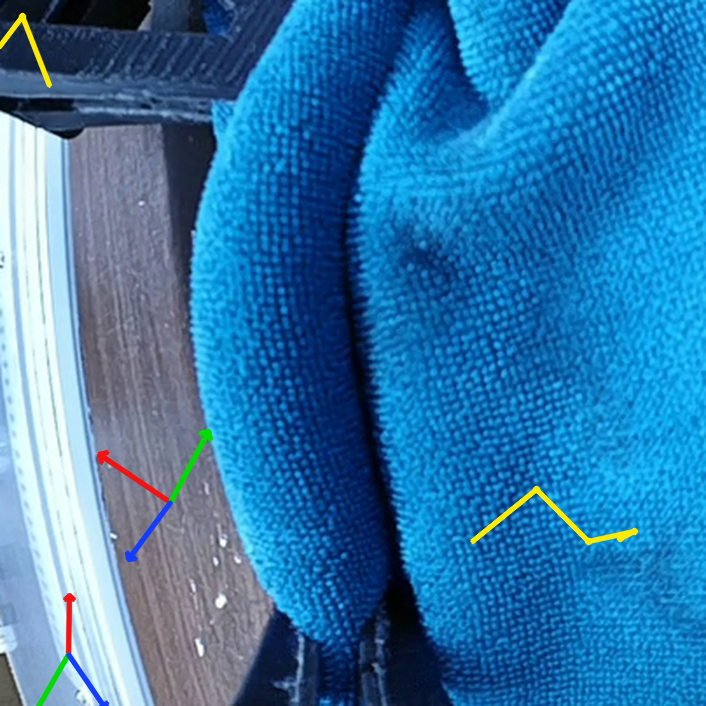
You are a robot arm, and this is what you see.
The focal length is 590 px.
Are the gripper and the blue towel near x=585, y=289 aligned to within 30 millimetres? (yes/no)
no
